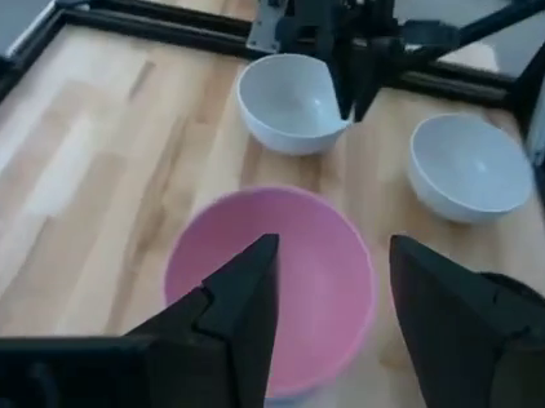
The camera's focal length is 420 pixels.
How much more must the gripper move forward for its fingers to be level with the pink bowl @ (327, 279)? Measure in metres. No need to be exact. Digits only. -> 0.20
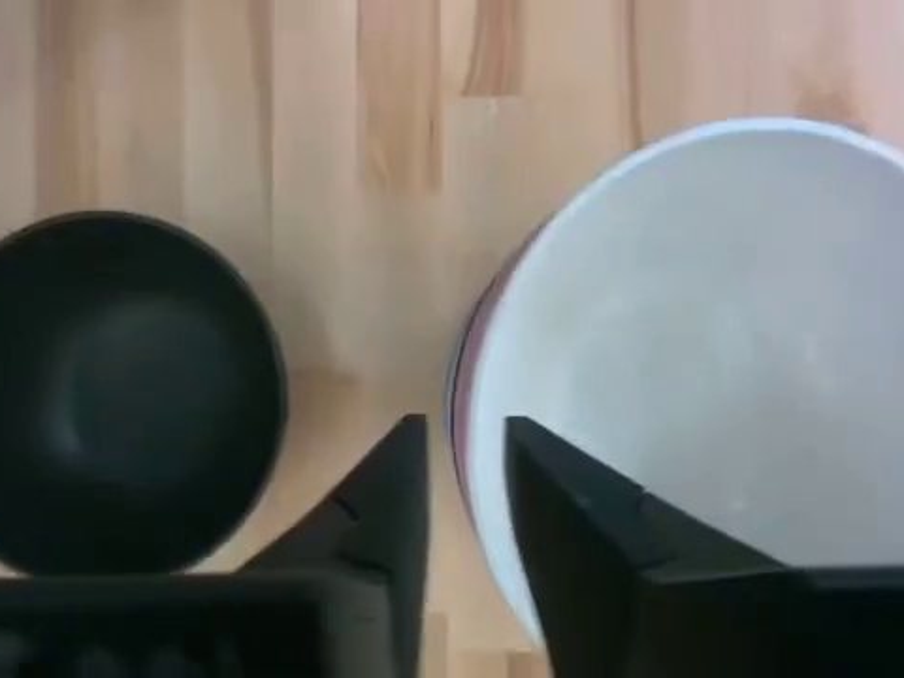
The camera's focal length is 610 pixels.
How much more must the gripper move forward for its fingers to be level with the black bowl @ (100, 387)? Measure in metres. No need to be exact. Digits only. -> 0.17
